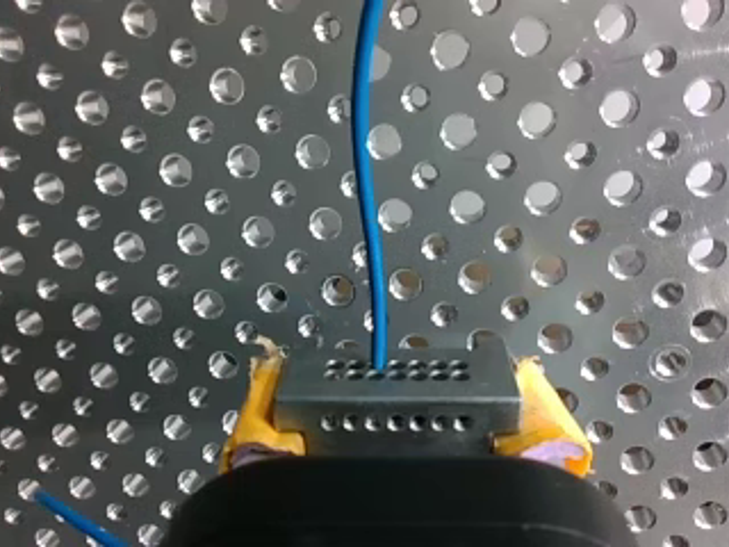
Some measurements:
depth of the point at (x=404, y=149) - 0.185 metres
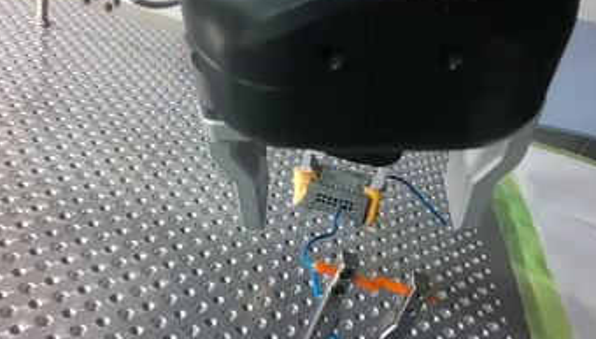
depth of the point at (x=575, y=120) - 0.859 metres
